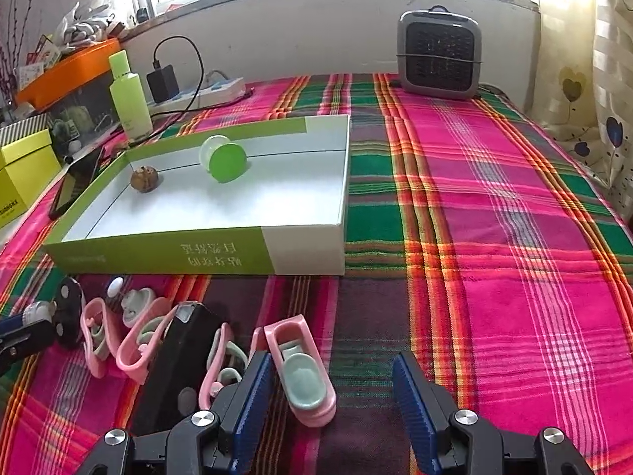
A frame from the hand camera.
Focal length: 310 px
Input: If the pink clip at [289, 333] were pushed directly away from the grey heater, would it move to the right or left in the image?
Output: Left
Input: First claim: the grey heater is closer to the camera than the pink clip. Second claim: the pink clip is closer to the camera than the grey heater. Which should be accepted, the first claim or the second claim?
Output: The second claim
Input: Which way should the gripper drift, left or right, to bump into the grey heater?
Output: Right
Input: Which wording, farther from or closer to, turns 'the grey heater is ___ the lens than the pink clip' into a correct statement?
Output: Farther from
